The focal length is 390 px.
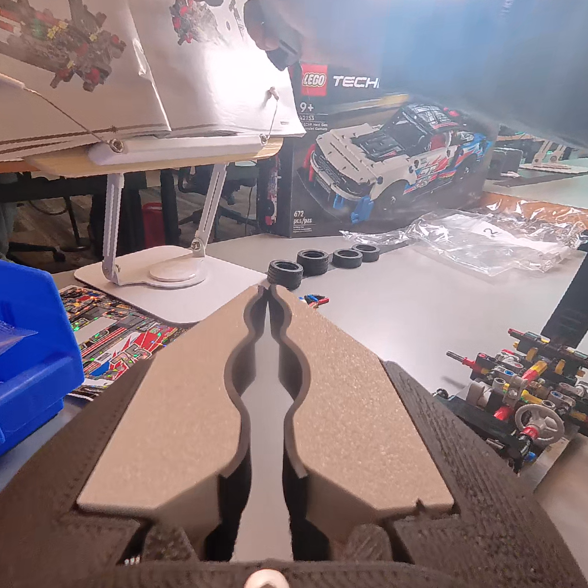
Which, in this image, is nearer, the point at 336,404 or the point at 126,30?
the point at 336,404

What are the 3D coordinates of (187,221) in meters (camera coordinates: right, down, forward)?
(-0.868, -0.557, 3.184)

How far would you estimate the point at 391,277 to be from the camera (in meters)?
0.550

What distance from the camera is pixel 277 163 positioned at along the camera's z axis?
2.166ft

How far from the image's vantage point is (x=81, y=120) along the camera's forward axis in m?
0.321

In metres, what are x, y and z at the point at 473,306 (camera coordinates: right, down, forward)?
(0.209, 0.019, 0.481)

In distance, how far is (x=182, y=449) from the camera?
0.070m

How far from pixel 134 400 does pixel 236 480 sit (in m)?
0.029

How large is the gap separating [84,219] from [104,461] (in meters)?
3.125

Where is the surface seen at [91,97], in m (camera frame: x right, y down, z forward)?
(-0.167, -0.157, 0.326)

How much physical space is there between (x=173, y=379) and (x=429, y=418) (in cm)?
5.6

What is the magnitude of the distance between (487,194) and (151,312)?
2.203 feet

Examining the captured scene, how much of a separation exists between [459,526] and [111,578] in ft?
0.170

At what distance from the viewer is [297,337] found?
10.4 cm

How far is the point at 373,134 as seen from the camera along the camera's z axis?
667 millimetres

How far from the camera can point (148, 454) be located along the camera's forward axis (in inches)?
2.71

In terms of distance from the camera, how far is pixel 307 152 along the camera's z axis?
0.644m

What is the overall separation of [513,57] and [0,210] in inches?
79.35

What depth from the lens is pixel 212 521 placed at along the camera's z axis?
0.068 metres
